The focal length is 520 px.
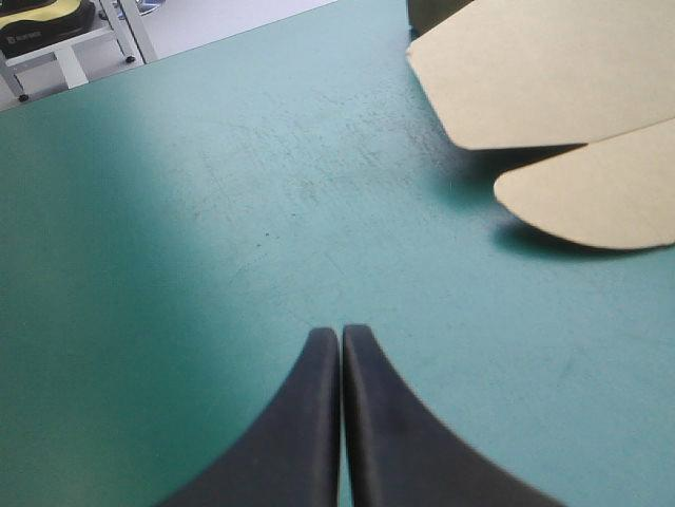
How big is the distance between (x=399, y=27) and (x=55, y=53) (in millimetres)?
2337

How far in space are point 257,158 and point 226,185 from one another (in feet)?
0.151

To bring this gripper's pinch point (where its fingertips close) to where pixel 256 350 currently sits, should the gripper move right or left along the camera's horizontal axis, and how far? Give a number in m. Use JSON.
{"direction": "left", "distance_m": 0.053}

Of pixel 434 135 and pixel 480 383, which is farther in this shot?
pixel 434 135

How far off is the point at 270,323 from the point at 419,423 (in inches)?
11.61

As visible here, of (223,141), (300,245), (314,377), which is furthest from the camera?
(223,141)

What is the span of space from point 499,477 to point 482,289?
311 millimetres

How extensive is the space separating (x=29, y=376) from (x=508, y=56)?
459 mm

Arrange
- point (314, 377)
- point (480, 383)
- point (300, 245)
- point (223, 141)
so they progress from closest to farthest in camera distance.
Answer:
point (314, 377)
point (480, 383)
point (300, 245)
point (223, 141)

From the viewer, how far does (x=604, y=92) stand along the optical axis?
440 mm

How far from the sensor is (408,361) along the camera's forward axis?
328mm

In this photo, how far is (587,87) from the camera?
444 mm

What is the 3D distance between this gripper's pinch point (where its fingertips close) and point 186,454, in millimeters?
226

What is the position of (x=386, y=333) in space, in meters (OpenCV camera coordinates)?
(0.035, 0.070, 0.346)

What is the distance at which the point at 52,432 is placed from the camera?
1.069ft

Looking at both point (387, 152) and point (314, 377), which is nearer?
point (314, 377)

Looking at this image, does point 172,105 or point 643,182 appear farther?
point 172,105

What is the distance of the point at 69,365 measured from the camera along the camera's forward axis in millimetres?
362

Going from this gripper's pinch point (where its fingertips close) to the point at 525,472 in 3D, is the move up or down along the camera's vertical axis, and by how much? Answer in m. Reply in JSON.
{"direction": "down", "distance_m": 0.096}

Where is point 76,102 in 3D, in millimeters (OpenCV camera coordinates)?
(-323, -157, 662)

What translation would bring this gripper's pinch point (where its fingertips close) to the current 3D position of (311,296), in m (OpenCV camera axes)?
(-0.017, 0.018, 0.257)

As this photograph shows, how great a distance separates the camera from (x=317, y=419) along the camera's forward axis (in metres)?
0.079

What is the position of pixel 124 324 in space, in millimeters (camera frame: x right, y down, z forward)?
(-151, 71, 381)

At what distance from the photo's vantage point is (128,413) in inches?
12.91

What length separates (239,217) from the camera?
0.453m

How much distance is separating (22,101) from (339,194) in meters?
2.640

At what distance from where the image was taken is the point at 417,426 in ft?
0.250
